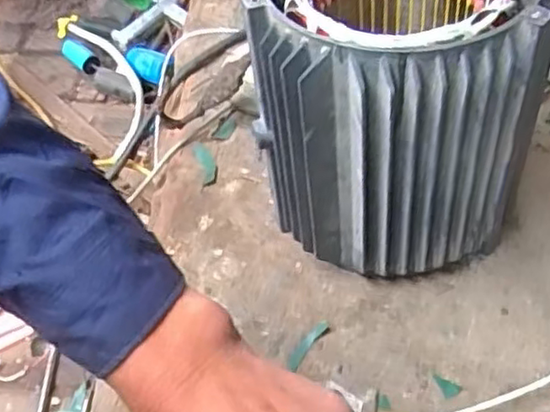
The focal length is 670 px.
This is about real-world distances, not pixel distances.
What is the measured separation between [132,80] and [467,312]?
0.717 metres

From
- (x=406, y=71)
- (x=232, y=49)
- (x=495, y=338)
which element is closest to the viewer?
(x=406, y=71)

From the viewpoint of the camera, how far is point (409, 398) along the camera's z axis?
0.569 metres

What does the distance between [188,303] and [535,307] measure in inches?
16.61

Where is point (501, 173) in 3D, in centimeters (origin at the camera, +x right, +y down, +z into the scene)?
(19.5, -2.8, 56.4)

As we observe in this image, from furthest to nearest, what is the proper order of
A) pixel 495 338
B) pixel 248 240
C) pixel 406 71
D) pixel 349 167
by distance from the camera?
pixel 248 240, pixel 495 338, pixel 349 167, pixel 406 71

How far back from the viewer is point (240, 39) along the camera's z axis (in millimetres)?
942

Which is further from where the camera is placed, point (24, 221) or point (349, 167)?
point (349, 167)

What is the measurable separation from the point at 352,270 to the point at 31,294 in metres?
0.421

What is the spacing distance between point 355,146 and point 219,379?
0.268m

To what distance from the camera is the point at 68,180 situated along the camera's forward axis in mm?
299

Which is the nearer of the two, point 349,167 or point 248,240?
point 349,167

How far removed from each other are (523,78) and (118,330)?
0.357 m

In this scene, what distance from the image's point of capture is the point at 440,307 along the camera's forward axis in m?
0.626

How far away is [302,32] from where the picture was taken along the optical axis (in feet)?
1.564

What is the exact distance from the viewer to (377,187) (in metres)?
0.541

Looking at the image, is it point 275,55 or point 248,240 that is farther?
point 248,240

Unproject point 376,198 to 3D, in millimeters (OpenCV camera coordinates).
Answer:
(85, -6, 552)

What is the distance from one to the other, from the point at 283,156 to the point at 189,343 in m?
0.326

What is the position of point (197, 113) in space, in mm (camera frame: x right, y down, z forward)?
(-92, -112, 811)

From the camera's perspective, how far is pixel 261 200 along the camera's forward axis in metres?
0.743

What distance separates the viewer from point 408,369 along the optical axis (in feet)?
1.924

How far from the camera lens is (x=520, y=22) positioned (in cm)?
45.7
